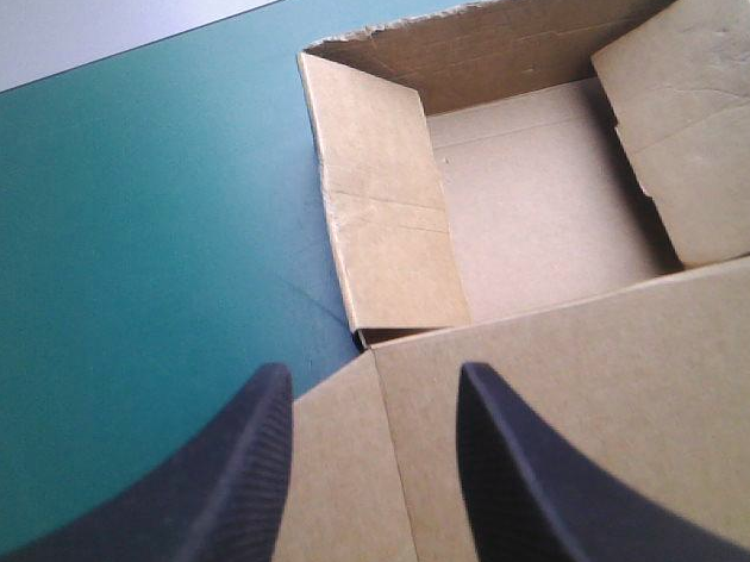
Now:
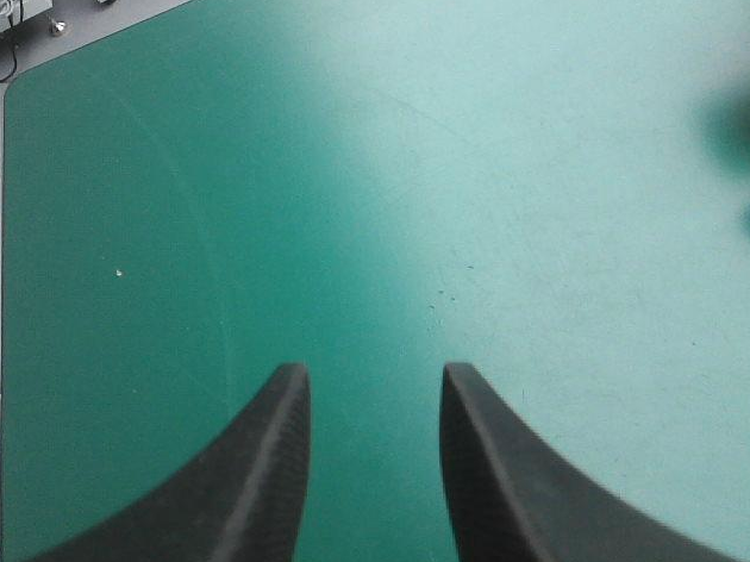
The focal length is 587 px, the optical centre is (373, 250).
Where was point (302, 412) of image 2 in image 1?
on the gripper
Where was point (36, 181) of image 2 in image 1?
out of view
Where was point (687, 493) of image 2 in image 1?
out of view
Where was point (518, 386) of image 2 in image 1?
out of view
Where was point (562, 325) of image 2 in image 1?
out of view
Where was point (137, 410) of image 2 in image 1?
out of view
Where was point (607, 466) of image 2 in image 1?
out of view
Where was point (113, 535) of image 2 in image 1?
on the gripper
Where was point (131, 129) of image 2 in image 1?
out of view
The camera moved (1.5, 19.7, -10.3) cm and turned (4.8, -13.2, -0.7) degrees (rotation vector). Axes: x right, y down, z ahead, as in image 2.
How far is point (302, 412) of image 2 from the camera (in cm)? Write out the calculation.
Match in image 1: it moves with the camera, so can't triangulate
Depth ~ 10.9 cm
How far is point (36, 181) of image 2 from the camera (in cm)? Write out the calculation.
Match in image 1: out of view, so can't triangulate
Depth ~ 58.7 cm
